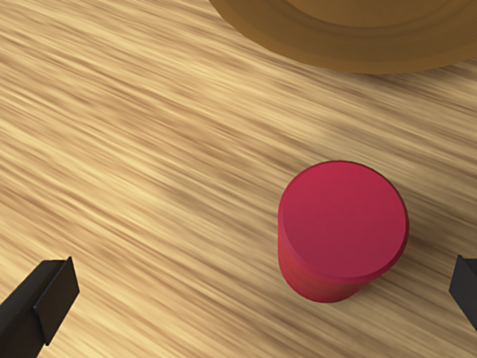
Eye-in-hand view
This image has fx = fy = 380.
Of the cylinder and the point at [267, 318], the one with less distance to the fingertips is the cylinder.
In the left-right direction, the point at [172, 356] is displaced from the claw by 3.1 cm to the left.
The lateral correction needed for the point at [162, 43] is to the left.
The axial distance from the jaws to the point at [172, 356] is 2.5 cm.
